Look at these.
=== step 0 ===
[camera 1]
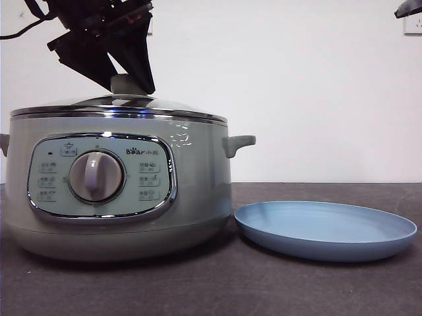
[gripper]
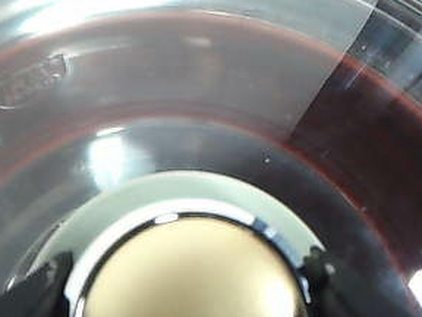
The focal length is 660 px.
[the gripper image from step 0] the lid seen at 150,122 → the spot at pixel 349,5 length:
7.4 centimeters.
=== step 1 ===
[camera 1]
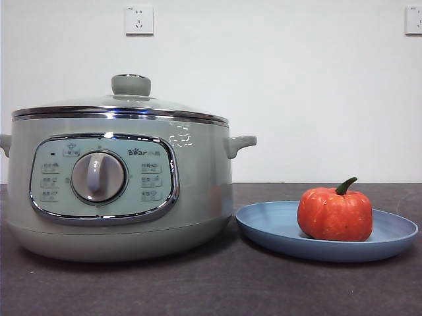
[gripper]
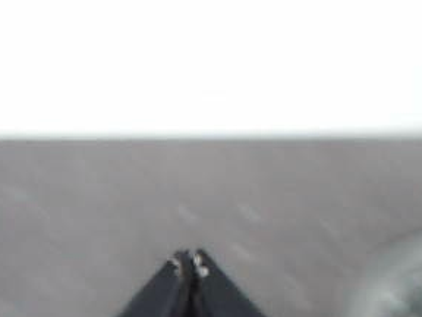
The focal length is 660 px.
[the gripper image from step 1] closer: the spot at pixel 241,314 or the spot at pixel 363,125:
The spot at pixel 241,314.
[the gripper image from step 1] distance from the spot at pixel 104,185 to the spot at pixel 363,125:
36.7 centimeters.
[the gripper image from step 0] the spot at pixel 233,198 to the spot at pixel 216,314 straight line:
2.8 centimeters.
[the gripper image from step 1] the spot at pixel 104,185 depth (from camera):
73.1 centimeters.
